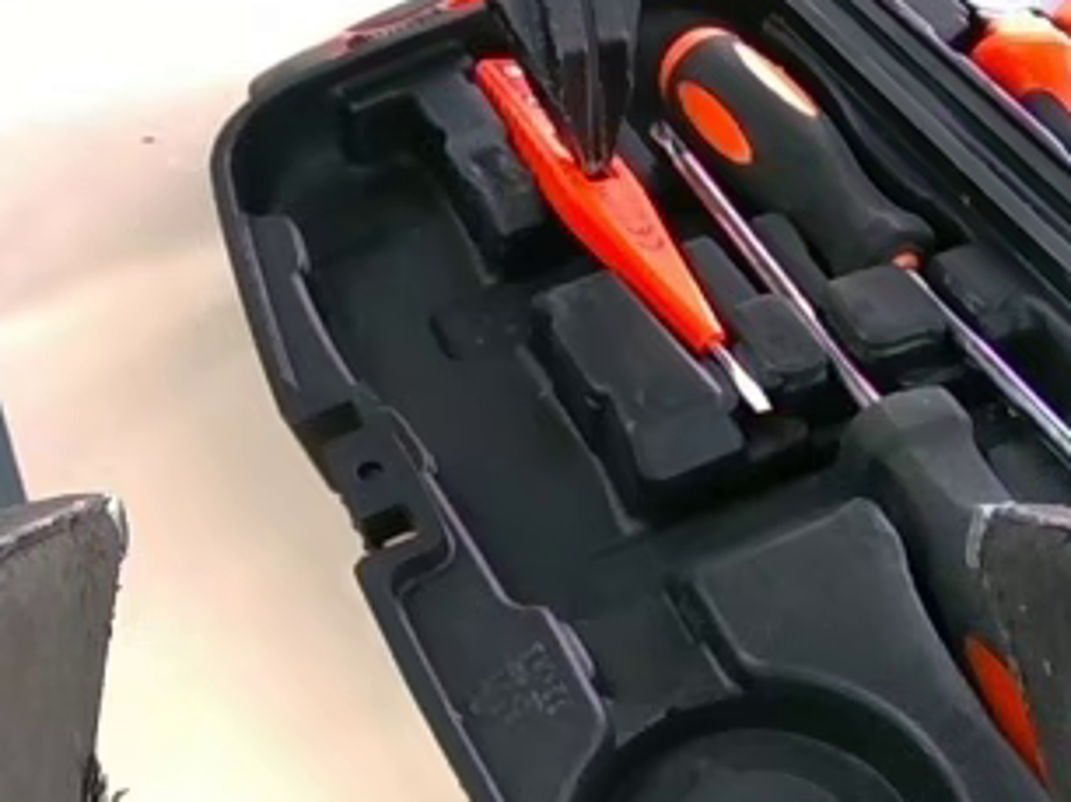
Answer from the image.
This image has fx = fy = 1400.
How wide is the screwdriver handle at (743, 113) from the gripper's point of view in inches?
0.9 inches
